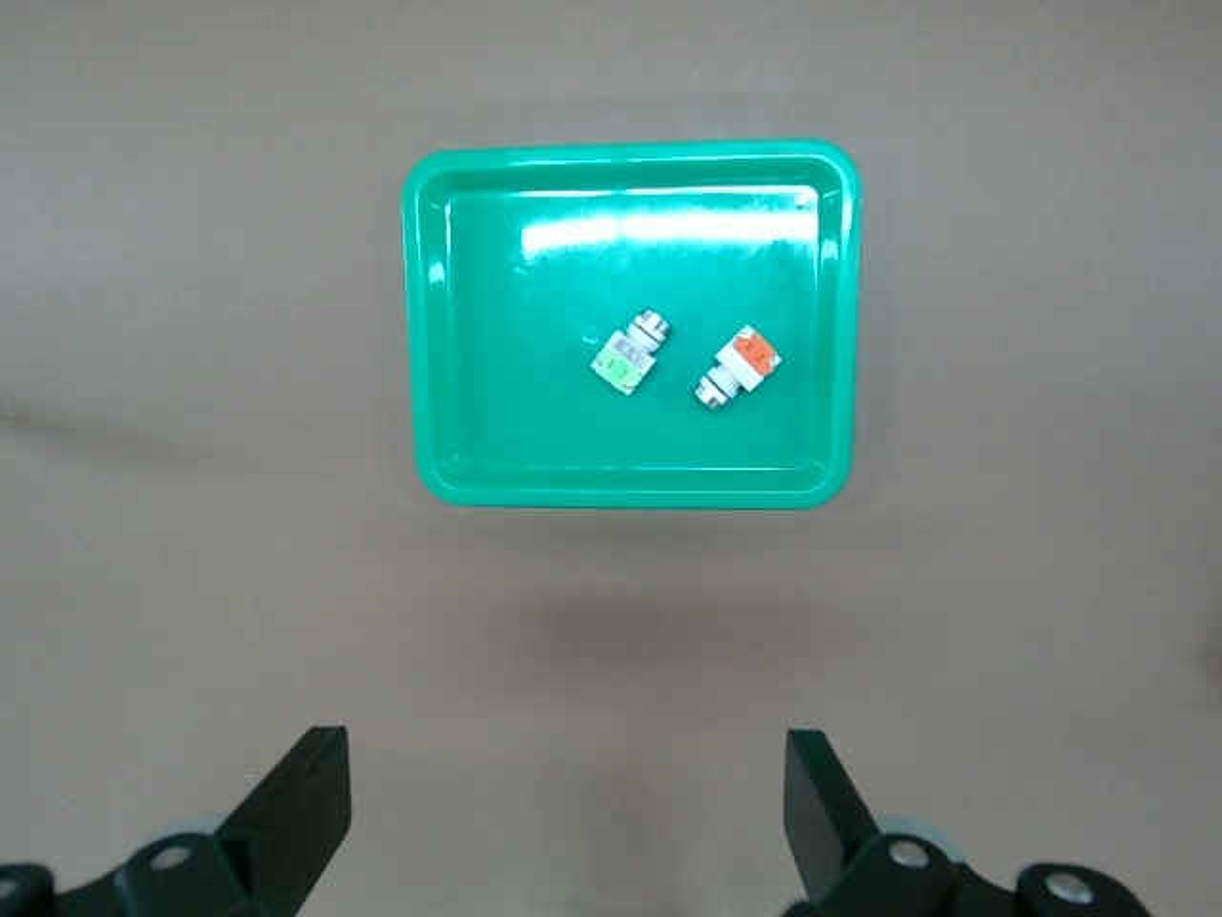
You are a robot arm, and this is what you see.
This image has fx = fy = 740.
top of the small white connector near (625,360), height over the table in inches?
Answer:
1.1 inches.
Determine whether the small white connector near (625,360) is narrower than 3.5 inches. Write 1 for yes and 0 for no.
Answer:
1
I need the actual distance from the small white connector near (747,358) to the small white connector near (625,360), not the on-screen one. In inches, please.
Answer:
3.5 inches.
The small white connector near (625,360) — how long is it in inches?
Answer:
2.3 inches.
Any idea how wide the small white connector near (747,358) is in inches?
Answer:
1.4 inches.
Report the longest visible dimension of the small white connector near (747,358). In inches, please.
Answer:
2.5 inches.
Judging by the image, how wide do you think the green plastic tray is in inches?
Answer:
12.9 inches.
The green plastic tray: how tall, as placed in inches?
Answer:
1.1 inches.
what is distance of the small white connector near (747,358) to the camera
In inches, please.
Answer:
21.1 inches.
